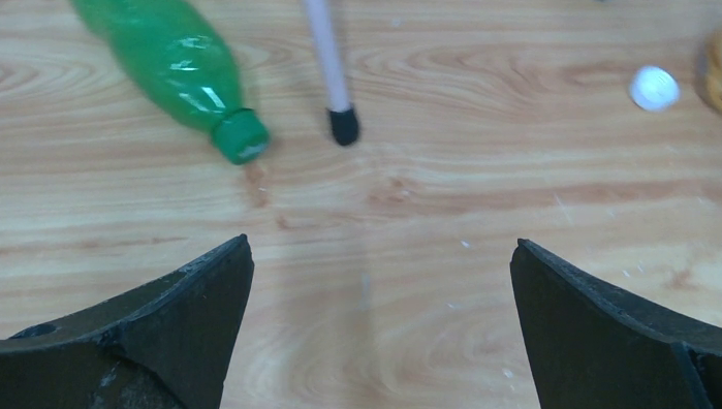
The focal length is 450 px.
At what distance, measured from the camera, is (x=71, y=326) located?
7.9cm

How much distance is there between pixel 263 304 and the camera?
26.8 cm

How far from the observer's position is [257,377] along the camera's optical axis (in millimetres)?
256

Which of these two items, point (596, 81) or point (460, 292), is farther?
point (596, 81)

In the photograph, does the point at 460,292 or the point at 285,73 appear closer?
the point at 460,292

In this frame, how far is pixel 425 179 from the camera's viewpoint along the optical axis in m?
0.295

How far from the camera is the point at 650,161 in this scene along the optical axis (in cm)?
30.4

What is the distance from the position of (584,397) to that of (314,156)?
230mm

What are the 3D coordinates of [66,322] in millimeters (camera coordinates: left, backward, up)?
(53, -83, -21)

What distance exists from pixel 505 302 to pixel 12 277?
29.2 cm

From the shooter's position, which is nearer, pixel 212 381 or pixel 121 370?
pixel 121 370

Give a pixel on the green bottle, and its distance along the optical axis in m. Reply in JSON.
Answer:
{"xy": [157, 42], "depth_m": 0.255}

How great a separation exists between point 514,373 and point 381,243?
0.362ft

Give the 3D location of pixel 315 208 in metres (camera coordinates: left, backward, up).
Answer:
(0.028, -0.287, -0.002)

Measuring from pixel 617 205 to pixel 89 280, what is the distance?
337mm

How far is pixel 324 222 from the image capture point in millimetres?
284

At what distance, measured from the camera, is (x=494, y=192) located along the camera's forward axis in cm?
29.4

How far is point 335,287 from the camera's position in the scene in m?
0.272
